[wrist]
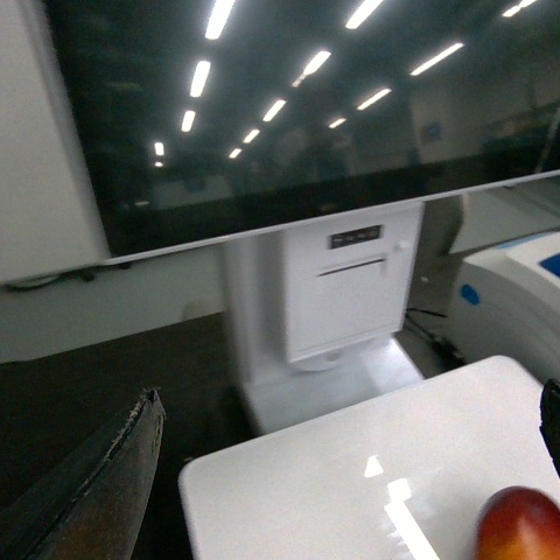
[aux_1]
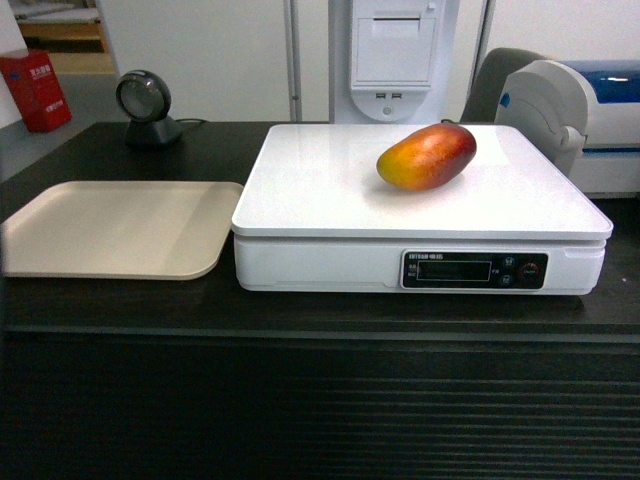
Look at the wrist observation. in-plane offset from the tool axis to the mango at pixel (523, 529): Right: 13.3 cm, down: 21.9 cm.
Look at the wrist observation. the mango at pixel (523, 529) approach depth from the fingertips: 10.5 cm.
